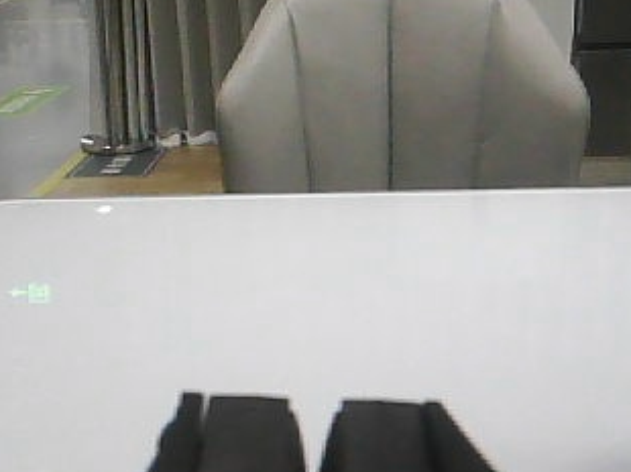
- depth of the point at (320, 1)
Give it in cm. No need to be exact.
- About 136 centimetres.
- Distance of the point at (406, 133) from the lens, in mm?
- I'd estimate 1375 millimetres.
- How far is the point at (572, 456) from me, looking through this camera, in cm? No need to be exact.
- About 48 centimetres.
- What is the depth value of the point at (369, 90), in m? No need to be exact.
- 1.37 metres or so.
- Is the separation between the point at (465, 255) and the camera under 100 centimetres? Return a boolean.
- true
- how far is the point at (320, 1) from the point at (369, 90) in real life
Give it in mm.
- About 138 millimetres, straight-line.
